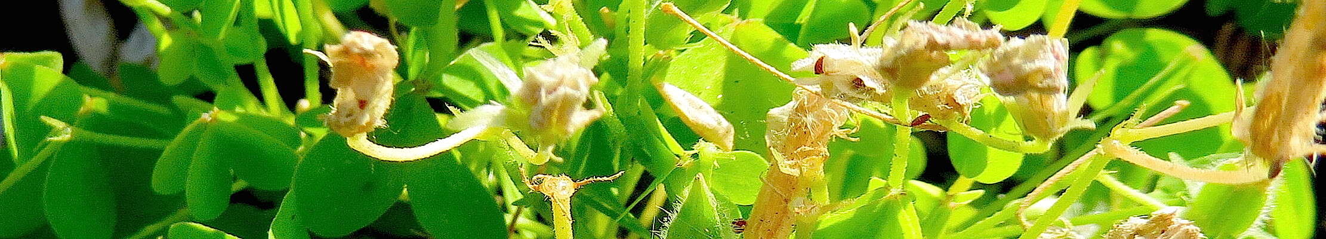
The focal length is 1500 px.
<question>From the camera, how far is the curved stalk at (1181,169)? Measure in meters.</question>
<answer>0.132 m</answer>
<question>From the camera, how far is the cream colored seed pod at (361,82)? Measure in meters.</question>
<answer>0.126 m</answer>
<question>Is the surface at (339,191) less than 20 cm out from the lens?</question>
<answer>Yep</answer>
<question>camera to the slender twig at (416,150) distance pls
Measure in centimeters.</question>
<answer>13.4 cm</answer>
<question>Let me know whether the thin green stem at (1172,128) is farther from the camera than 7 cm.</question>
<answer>Yep</answer>
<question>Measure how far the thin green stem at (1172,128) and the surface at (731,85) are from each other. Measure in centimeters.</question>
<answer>4.7 cm</answer>
